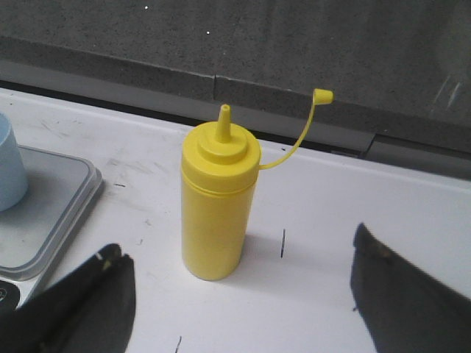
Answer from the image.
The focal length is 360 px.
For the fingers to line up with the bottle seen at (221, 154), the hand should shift 1.2 centimetres left.
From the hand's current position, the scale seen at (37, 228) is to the left.
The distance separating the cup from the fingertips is 31.0 centimetres.
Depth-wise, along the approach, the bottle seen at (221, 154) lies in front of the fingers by 14.4 centimetres.
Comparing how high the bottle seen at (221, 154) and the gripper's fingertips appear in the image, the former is higher.
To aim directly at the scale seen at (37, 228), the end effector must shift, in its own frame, down.
